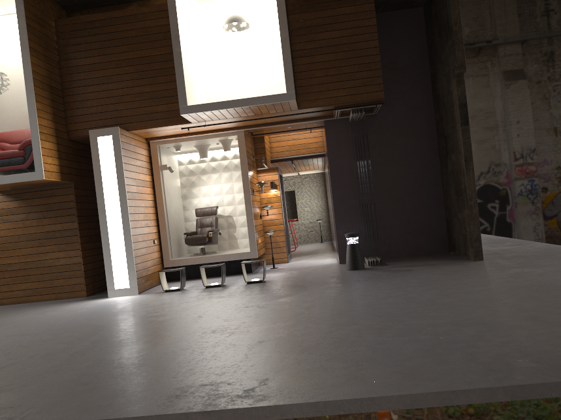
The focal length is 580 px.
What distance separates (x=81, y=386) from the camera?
4.46 meters

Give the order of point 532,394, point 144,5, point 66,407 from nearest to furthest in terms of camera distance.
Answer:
point 532,394, point 66,407, point 144,5

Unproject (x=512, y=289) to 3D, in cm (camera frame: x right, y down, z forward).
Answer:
(271, 93, 675)

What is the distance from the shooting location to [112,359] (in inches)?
209

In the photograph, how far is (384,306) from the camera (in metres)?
6.55

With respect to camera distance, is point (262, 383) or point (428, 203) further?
point (428, 203)

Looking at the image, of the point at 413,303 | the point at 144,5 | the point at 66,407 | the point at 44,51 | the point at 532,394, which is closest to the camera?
the point at 532,394

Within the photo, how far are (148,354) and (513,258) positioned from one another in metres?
6.78

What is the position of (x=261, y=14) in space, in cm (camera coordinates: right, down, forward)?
(-38, -388, 1160)

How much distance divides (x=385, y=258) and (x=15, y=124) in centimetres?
784

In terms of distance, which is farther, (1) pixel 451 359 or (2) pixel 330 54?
(2) pixel 330 54

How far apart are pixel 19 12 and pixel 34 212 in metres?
3.66

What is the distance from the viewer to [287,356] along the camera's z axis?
4.72 meters

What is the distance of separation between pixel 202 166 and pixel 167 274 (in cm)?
289

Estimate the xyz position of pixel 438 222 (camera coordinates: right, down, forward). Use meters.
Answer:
(3.26, 0.26, 11.96)

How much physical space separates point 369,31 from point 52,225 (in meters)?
7.02

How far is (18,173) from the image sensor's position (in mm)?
10753

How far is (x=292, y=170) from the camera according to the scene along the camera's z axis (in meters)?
18.5

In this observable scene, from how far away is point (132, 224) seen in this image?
10.6 m

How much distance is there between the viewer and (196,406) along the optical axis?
366 cm

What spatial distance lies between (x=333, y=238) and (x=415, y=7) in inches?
292

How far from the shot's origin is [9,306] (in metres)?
10.9

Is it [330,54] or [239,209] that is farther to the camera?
[239,209]
